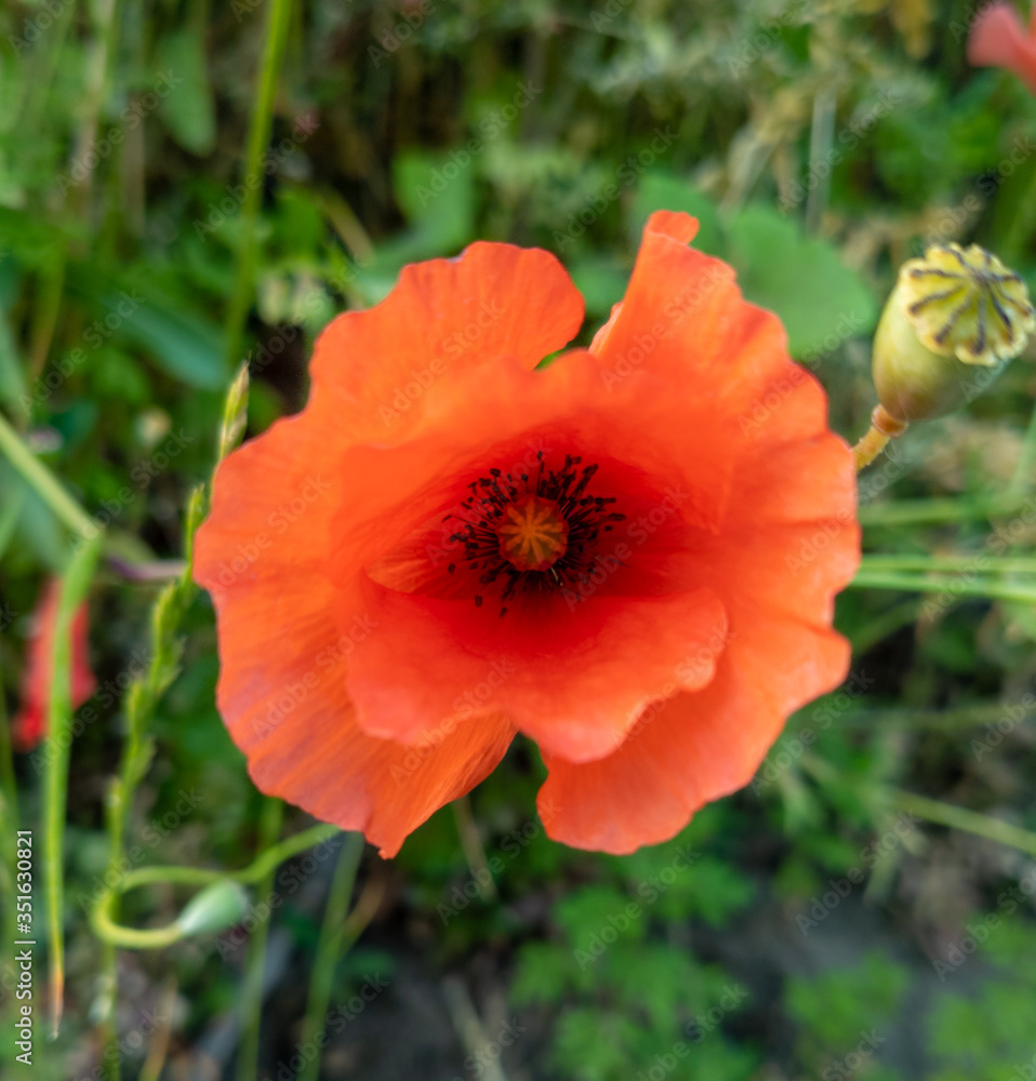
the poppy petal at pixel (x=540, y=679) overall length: 4 cm
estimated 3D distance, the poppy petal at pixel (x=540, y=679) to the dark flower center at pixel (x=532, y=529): 3 cm
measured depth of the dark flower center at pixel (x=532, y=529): 16 cm
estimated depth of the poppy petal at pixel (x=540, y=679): 13 cm
